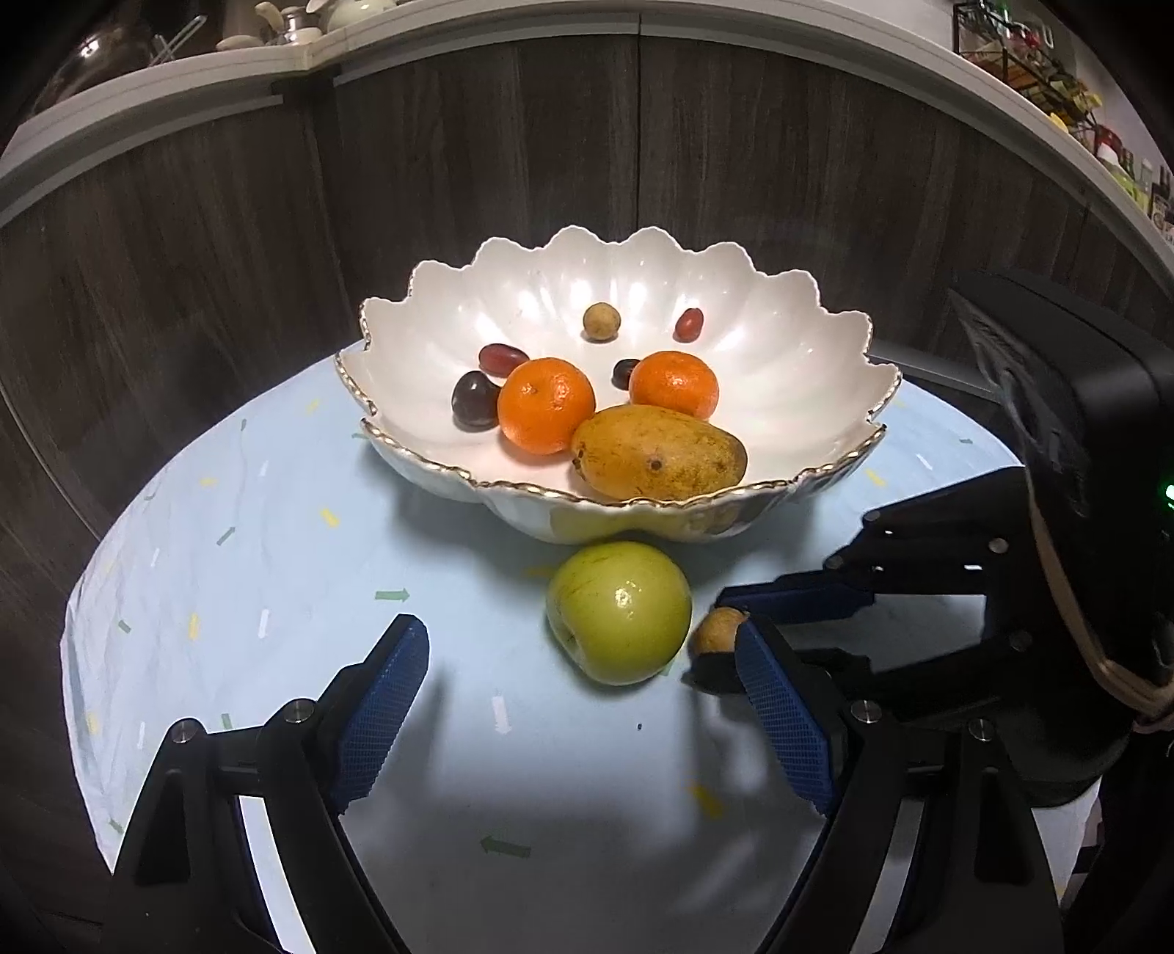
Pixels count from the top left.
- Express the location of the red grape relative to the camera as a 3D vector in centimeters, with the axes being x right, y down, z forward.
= (7.5, -12.2, 29.4)
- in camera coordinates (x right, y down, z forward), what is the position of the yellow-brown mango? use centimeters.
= (3.0, -1.7, 17.3)
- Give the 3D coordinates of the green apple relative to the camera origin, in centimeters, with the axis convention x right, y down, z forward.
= (1.1, 3.4, 12.7)
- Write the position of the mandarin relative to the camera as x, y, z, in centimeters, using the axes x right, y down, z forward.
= (-1.5, -4.2, 19.9)
